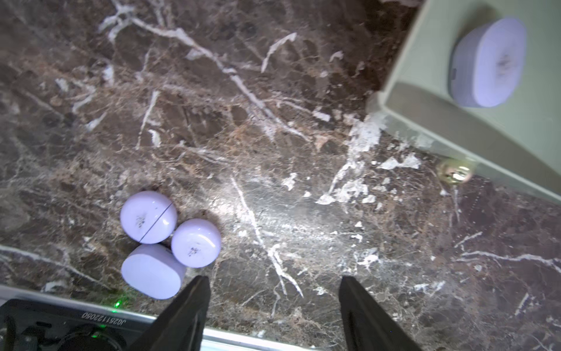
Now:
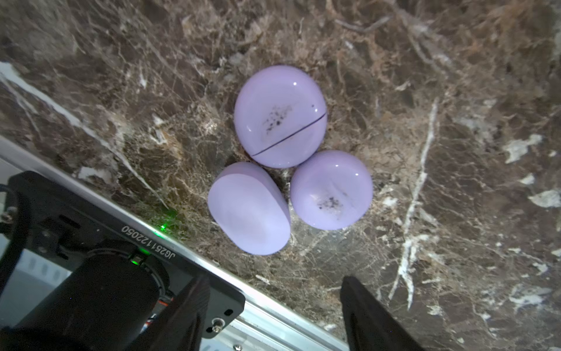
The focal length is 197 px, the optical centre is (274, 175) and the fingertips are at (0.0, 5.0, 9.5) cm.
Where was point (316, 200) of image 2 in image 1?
[185, 252]
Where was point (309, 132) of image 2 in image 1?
[161, 221]
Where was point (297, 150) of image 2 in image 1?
[160, 231]
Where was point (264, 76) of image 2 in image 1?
[130, 200]
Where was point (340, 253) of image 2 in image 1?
[234, 276]
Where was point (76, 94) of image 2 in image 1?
[34, 241]
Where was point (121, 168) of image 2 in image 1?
[72, 274]
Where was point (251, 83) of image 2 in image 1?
[125, 205]
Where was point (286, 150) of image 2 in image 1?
[155, 232]
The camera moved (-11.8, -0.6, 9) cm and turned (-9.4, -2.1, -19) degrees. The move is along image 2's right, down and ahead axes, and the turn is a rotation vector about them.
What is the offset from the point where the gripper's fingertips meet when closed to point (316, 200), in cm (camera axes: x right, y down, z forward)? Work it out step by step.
In image 1: (185, 252)
Lens distortion: small
Corrected for the turn = (185, 252) rotated by (9.4, 2.1, 19) degrees = (183, 187)
Shift in x = 183 - 316 = -133 px
Pixels from centre = 183 - 274 = -91 px
Depth = (focal length * move right - pixels from centre * move ahead) / shift = (197 * (-11.8) - (-91) * 9) / (-133) = (-2324.6 - (-819)) / (-133) = -1505.6 / (-133) = 11.3 cm
Right of the camera = (x - centre x) * depth / focal length = (316 - 274) * 11.3 / 197 = 2.4 cm
Down from the camera = (y - centre y) * depth / focal length = (200 - 175) * 11.3 / 197 = 1.4 cm
From the fingertips = (right, down, depth) - fingertips = (2.4, 1.4, 11.3) - (0.0, 5.0, 9.5) = (2.4, -3.6, 1.8) cm
Between the fingers? no
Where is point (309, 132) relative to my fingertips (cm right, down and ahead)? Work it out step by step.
In image 1: (161, 221)
Lens distortion: small
Corrected for the turn = (161, 221) rotated by (9.4, 2.1, 19) degrees = (168, 151)
Shift in x = 168 - 309 = -141 px
Pixels from centre = 168 - 274 = -106 px
Depth = (focal length * move right - pixels from centre * move ahead) / shift = (197 * (-11.8) - (-106) * 9) / (-141) = (-2324.6 - (-954)) / (-141) = -1370.6 / (-141) = 9.7 cm
Right of the camera = (x - centre x) * depth / focal length = (309 - 274) * 9.7 / 197 = 1.7 cm
Down from the camera = (y - centre y) * depth / focal length = (132 - 175) * 9.7 / 197 = -2.1 cm
From the fingertips = (right, down, depth) - fingertips = (1.7, -2.1, 9.7) - (0.0, 5.0, 9.5) = (1.7, -7.1, 0.2) cm
Between the fingers? no
